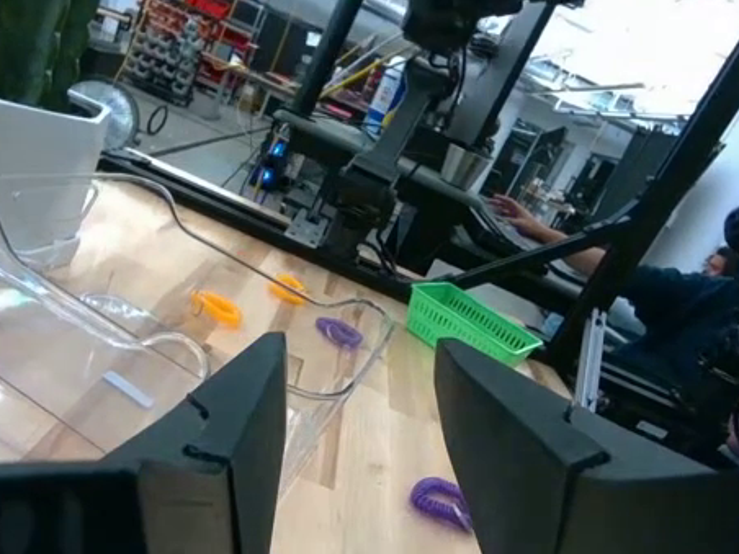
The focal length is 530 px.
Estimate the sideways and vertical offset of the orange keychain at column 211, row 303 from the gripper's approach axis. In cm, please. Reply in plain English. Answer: Aligning the claw with the orange keychain at column 211, row 303 in the gripper's frame takes 10.3 cm left and 12.8 cm down.
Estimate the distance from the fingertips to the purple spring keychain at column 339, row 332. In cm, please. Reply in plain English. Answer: The purple spring keychain at column 339, row 332 sits 39.9 cm from the gripper's fingertips.
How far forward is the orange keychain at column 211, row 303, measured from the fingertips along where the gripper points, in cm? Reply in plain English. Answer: Depth-wise, along the approach, the orange keychain at column 211, row 303 lies in front of the fingers by 31.6 cm.
